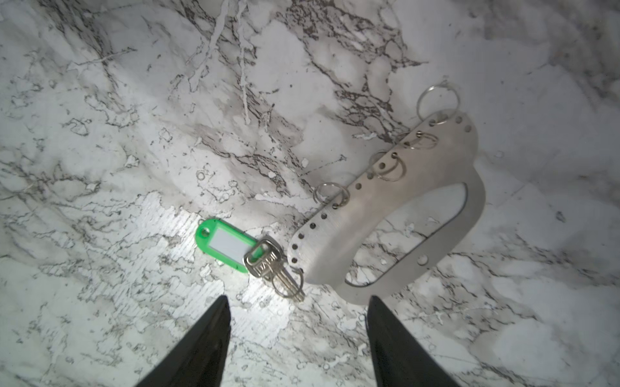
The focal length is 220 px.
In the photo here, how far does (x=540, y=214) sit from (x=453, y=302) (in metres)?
0.084

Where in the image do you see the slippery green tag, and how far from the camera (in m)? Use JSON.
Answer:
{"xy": [228, 243], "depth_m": 0.152}

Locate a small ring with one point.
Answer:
[288,284]

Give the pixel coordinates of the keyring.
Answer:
(352, 218)

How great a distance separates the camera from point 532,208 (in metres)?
0.152

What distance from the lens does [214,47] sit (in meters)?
0.136

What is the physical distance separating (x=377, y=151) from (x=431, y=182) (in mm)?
43

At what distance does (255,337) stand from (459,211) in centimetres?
17.3

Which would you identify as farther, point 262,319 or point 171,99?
point 262,319

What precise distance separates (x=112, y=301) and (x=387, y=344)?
0.626 ft

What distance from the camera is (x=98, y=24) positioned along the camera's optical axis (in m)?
0.133

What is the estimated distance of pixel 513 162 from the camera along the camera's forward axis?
0.148 meters

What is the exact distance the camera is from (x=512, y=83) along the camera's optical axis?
0.140 meters

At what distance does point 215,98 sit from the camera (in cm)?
14.0

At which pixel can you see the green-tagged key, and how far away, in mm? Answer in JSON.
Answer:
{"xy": [268, 264], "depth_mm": 156}

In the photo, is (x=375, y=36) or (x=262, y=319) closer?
(x=375, y=36)

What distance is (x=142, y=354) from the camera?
6.53 inches

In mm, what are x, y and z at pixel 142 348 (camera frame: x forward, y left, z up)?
(165, 120, -117)

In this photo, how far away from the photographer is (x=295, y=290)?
0.523ft

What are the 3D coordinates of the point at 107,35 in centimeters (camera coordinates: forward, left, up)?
(13.4, 12.0, 8.7)
